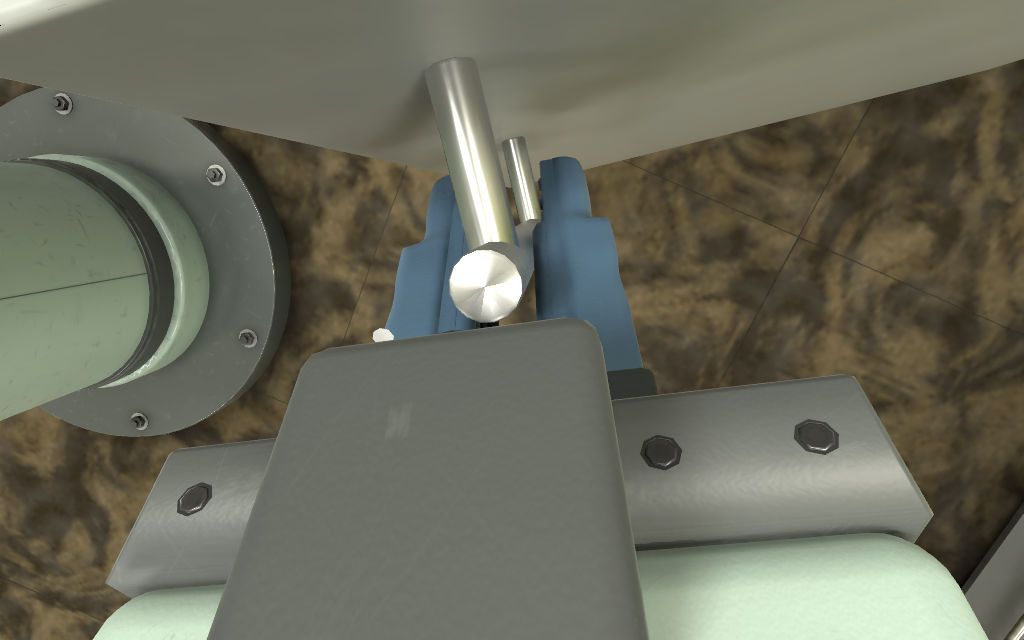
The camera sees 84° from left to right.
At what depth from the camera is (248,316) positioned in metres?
0.764

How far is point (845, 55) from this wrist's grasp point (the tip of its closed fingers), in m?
0.158

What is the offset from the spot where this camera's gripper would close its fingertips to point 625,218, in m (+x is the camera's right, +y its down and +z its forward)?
(0.147, -0.102, 0.583)

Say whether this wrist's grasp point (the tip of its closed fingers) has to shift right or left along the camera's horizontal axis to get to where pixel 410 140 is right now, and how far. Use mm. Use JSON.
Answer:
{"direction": "left", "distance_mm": 31}

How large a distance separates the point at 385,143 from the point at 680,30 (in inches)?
3.44

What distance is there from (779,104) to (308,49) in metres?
0.385

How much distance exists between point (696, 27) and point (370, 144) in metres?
0.091

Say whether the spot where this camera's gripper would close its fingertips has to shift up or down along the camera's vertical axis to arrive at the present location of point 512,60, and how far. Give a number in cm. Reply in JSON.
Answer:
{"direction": "up", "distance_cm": 2.0}

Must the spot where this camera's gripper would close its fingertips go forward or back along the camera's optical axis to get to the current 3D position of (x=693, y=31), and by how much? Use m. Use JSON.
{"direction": "back", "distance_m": 0.035}

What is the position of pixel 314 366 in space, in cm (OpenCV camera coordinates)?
(-2.0, 0.5, 5.8)

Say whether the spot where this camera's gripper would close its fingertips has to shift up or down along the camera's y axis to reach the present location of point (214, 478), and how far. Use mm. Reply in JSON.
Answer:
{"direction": "down", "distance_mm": 51}

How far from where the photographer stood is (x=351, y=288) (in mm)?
792

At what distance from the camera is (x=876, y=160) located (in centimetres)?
69.7

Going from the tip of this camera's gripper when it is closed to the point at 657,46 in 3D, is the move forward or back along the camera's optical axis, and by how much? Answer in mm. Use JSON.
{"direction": "back", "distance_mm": 29}

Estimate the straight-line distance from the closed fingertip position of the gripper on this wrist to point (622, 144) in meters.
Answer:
0.275

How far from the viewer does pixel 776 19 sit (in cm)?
12.8

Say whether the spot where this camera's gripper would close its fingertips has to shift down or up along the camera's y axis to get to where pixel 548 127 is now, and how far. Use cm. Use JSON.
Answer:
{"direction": "up", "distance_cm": 4.4}

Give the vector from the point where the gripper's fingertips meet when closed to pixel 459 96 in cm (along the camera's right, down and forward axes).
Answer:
(-1.0, -0.9, -5.7)

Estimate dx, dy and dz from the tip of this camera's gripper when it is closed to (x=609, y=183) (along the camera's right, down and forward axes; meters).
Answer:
(0.125, -0.145, 0.576)

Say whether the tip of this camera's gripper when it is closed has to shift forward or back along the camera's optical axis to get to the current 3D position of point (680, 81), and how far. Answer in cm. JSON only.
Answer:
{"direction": "forward", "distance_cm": 2.8}
